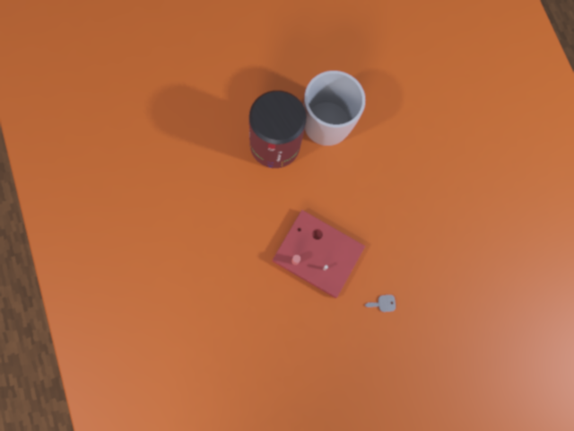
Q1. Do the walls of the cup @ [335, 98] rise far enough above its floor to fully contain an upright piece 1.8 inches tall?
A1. yes

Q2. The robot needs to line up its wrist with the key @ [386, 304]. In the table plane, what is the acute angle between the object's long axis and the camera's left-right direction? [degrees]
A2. 5 degrees

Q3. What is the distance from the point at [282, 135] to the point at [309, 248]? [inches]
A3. 6.5 inches

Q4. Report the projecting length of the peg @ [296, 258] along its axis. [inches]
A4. 0.9 inches

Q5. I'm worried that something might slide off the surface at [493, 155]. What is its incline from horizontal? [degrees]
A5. 0 degrees

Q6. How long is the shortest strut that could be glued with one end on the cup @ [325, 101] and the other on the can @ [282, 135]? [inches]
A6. 0.3 inches

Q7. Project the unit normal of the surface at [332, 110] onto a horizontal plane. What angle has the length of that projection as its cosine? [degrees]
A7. 90 degrees

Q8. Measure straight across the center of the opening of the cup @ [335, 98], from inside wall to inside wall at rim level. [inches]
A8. 2.9 inches

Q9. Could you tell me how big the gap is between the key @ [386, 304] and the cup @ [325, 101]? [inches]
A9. 9.0 inches

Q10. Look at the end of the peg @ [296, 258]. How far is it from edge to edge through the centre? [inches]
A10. 0.4 inches

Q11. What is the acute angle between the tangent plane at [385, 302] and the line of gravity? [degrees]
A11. 90 degrees

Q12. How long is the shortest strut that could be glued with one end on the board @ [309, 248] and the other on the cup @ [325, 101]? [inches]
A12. 4.1 inches

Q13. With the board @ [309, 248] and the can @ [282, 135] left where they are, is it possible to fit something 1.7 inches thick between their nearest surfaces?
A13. yes

